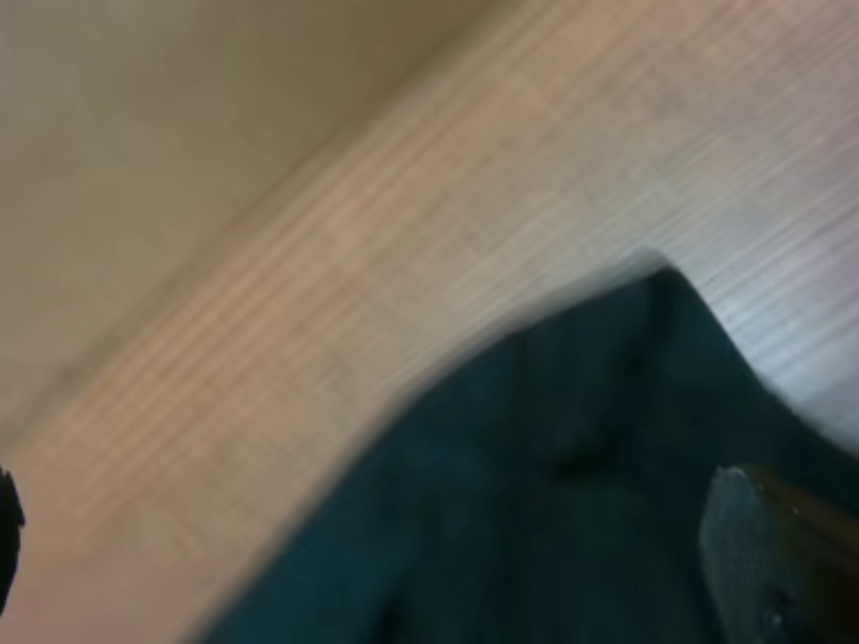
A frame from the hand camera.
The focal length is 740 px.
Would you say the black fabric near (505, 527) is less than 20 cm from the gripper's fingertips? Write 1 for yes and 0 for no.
1

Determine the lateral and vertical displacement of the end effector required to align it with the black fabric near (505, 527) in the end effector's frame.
right by 4.4 cm, down by 10.5 cm

